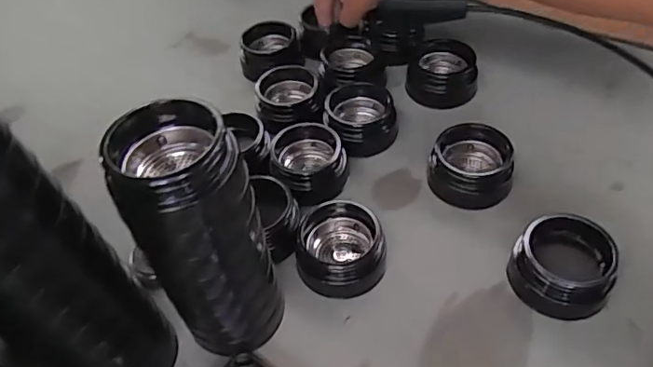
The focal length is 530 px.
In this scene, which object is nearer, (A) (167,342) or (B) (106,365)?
(B) (106,365)

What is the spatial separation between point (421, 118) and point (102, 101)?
0.337 m

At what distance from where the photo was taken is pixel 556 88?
1.561 feet

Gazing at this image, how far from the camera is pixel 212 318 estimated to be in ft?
0.991

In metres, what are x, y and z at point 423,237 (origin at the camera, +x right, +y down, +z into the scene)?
(0.072, 0.040, 0.391)

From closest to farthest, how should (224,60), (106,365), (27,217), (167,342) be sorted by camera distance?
1. (27,217)
2. (106,365)
3. (167,342)
4. (224,60)

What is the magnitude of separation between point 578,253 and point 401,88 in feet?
0.741

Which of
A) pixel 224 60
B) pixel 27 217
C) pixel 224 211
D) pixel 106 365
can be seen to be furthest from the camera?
pixel 224 60

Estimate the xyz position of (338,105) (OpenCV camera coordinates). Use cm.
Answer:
(1.1, -6.9, 46.6)

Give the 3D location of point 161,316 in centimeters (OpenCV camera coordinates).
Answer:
(-10.5, 8.5, 33.2)

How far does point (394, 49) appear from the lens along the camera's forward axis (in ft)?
1.680

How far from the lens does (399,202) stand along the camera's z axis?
412 mm

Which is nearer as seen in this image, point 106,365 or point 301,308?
point 106,365

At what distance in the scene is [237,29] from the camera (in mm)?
581

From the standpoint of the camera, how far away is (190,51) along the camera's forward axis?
571 mm

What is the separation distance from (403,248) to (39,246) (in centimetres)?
24.1

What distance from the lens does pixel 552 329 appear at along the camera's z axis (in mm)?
335

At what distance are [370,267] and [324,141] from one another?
0.127 m

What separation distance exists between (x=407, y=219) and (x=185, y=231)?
207 millimetres

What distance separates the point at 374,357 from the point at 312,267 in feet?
0.225

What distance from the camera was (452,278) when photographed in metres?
0.365

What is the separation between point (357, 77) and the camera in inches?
19.01

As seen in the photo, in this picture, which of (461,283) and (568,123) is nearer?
(461,283)
